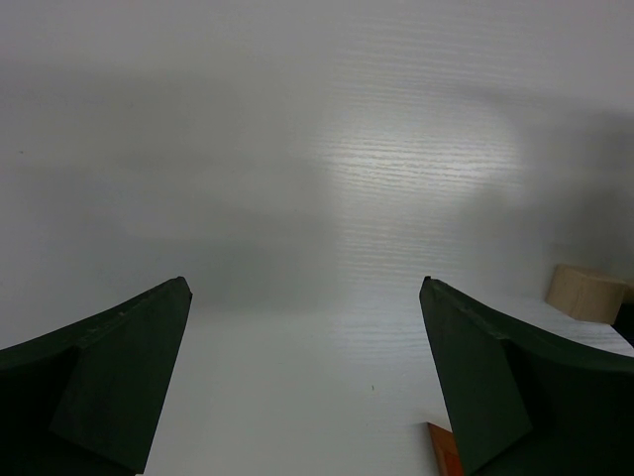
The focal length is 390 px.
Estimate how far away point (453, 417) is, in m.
0.12
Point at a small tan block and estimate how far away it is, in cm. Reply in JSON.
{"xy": [586, 295], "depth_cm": 24.4}
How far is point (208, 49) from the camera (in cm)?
21.5
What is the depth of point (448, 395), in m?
0.12
